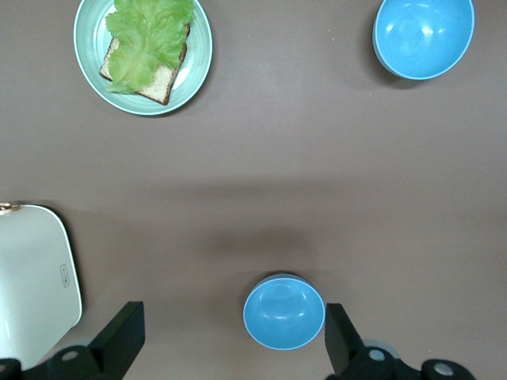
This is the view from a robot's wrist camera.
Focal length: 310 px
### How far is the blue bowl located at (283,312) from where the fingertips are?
About 41.8 centimetres from the blue bowl located at (283,312).

